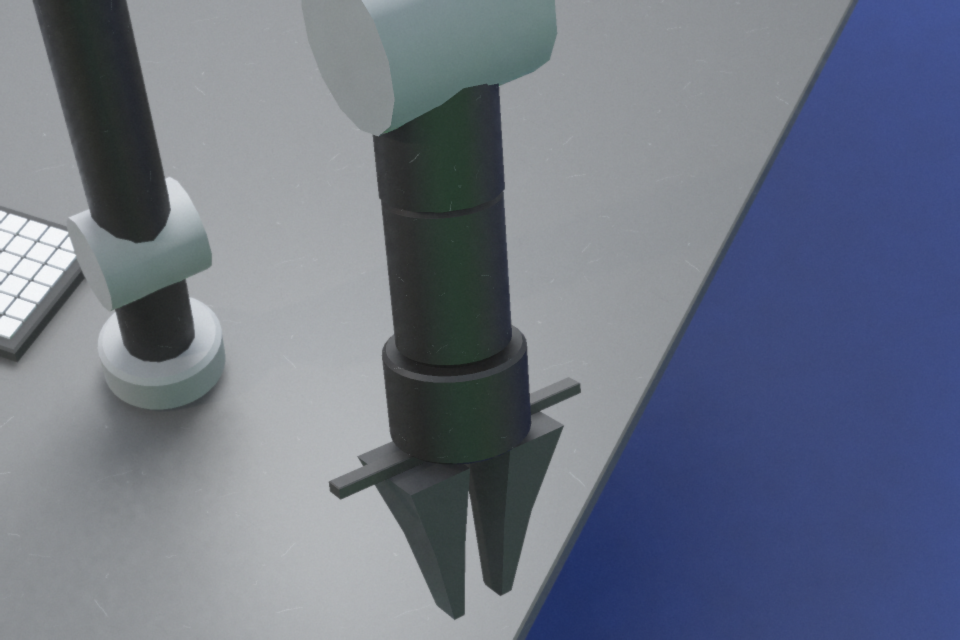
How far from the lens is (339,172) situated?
120.0 centimetres

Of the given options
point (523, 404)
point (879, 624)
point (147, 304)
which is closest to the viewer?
point (523, 404)

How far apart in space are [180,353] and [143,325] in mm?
44

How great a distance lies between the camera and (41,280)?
42.67 inches

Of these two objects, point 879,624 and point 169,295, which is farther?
point 879,624

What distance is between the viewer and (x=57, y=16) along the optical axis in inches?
31.53

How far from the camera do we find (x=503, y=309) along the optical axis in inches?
23.12

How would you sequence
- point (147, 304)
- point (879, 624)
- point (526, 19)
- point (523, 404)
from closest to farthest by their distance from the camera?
point (526, 19) → point (523, 404) → point (147, 304) → point (879, 624)

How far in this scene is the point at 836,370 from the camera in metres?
2.160

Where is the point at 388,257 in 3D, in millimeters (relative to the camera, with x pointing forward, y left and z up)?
(580, 38, 26)

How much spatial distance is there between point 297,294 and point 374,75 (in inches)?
23.63

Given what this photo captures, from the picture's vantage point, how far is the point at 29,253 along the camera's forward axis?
1.103 meters

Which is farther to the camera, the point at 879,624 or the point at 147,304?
the point at 879,624

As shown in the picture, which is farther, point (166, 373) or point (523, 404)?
point (166, 373)

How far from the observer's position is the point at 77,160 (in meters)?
0.888

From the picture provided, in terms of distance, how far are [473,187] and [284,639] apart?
1.489 ft

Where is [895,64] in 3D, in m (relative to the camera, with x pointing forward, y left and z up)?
(2.671, -0.789, 0.485)

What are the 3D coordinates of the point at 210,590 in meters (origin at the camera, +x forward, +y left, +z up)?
(0.927, 0.178, -0.178)

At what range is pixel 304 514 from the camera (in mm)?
969

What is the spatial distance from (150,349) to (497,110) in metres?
0.518

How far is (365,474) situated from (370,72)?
175mm

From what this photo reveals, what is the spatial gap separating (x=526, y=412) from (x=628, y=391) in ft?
1.473

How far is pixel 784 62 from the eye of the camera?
132.0 centimetres
